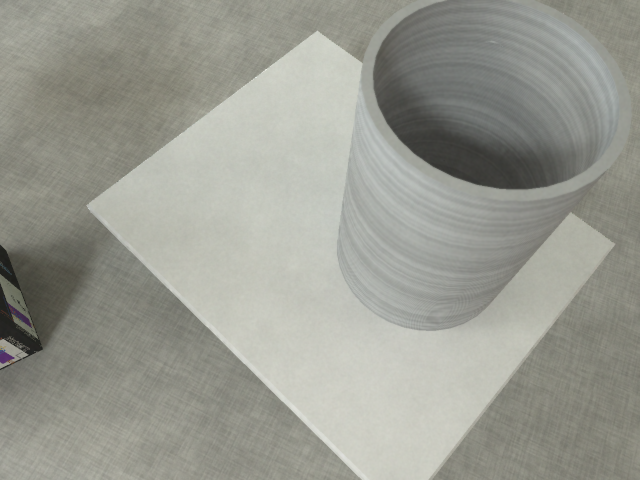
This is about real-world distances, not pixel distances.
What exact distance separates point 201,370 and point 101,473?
0.216ft

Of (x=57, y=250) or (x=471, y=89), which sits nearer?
(x=471, y=89)

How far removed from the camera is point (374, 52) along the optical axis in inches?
5.86

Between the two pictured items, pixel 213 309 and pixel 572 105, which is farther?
pixel 213 309

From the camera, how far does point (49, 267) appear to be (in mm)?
321

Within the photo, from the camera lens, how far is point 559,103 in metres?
0.172

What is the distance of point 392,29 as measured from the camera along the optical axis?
153mm

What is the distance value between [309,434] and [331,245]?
109 millimetres

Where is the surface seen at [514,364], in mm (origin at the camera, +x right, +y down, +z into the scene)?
(72, 46, 214)

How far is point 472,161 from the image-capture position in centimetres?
22.2

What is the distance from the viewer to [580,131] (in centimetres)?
16.5

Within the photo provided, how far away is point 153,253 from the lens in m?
0.228

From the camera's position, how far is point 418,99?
196mm

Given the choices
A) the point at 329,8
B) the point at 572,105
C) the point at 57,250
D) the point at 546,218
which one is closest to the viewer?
the point at 546,218

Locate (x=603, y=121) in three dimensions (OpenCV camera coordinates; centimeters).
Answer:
(7.5, -3.1, 15.2)

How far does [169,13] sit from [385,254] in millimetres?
315

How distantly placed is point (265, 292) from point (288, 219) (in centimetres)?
3.3
